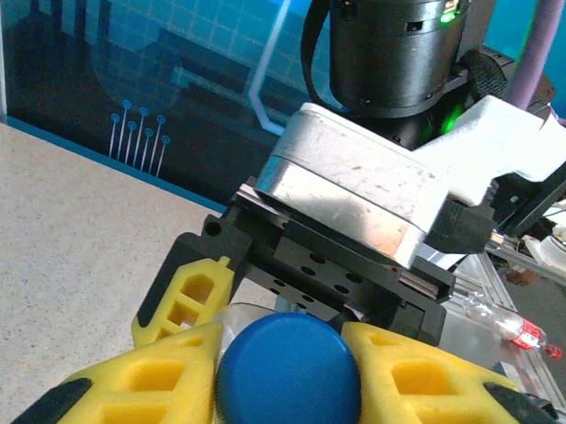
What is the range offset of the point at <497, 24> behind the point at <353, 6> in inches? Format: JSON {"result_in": 16.7}
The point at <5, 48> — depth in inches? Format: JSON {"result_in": 26.5}
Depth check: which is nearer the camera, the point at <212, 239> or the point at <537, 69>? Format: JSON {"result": "point at <537, 69>"}
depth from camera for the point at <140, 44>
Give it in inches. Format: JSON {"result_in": 25.1}
